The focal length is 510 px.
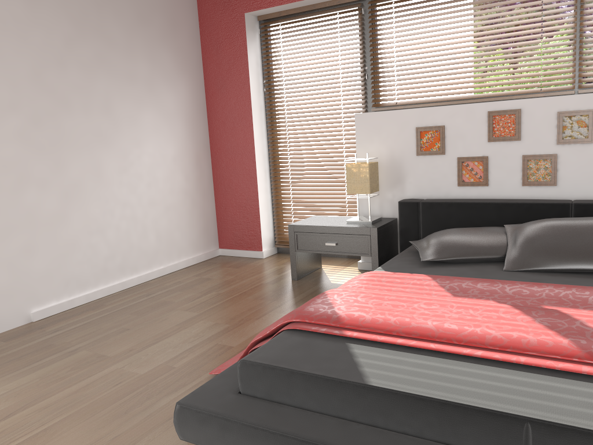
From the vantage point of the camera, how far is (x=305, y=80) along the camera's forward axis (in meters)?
4.33

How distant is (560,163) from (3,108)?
3426 mm

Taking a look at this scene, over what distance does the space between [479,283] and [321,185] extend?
88.4 inches

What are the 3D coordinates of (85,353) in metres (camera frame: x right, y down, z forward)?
(-1.11, 0.69, 2.71)

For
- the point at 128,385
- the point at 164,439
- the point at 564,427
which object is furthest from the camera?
the point at 128,385

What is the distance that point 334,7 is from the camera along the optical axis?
4.11m

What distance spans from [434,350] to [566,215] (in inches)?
73.0

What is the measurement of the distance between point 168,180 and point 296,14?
1.74 m

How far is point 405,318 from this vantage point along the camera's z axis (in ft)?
6.27

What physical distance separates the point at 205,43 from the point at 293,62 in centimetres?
85

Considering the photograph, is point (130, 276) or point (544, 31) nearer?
point (544, 31)

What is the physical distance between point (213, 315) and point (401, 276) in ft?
4.09

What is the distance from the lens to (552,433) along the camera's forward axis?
4.21 feet

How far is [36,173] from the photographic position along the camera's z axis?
328 cm

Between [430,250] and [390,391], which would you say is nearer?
[390,391]

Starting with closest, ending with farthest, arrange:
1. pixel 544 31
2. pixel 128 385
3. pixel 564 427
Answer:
1. pixel 564 427
2. pixel 128 385
3. pixel 544 31

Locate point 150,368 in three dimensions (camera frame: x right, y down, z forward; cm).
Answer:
(-70, 70, 248)

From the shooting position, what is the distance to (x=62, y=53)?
3407mm

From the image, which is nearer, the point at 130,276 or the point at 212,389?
the point at 212,389

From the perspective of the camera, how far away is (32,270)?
327 centimetres

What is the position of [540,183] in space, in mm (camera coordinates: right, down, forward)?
(1559, -246, 3281)

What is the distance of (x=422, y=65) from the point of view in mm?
3820

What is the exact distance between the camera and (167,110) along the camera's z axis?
4243 mm
